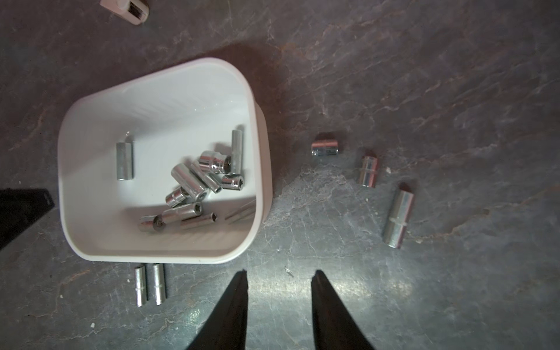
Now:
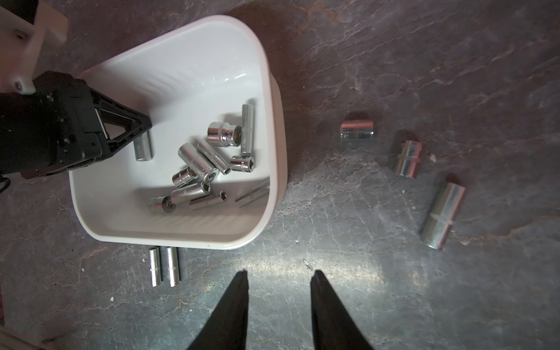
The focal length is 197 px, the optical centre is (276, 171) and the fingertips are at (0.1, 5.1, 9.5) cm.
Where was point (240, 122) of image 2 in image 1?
[230, 145]
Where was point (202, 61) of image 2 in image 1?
[194, 92]
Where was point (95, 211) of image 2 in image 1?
[84, 230]
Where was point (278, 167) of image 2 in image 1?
[263, 183]
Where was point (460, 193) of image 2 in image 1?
[410, 199]
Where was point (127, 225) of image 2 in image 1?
[117, 244]
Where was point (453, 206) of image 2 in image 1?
[406, 210]
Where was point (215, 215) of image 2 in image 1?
[206, 232]
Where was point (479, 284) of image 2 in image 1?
[432, 276]
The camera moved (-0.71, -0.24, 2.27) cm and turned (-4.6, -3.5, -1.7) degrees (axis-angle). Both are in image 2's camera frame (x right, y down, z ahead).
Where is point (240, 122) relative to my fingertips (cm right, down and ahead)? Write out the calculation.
In image 1: (230, 145)
Lens distortion: small
Without the rotation = (230, 145) rotated by (4.6, 3.5, 1.7) degrees = (243, 128)
Shift in y = 128 - 122 = 6 px, too small to triangulate
Depth ≈ 21.1 cm
Right of the camera ≈ -3.9 cm
Down from the camera ≈ -4.9 cm
Offset = (right, down, depth) - fingertips = (-3.9, -4.9, 21.1) - (0.1, 5.1, 9.5) = (-4.0, -10.0, 11.6) cm
If I closed now, would that point be between the fingertips? no
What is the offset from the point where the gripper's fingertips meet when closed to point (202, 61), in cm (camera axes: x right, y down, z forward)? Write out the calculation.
In image 1: (194, 92)
Lens distortion: small, but non-square pixels can throw off triangulation
Depth ≈ 18.4 cm
Right of the camera ≈ -7.0 cm
Down from the camera ≈ -9.6 cm
Offset = (right, down, depth) - fingertips = (-7.0, -9.6, 18.4) - (0.1, 5.1, 9.5) = (-7.1, -14.7, 8.9) cm
If I closed now, would that point be between the fingertips? no
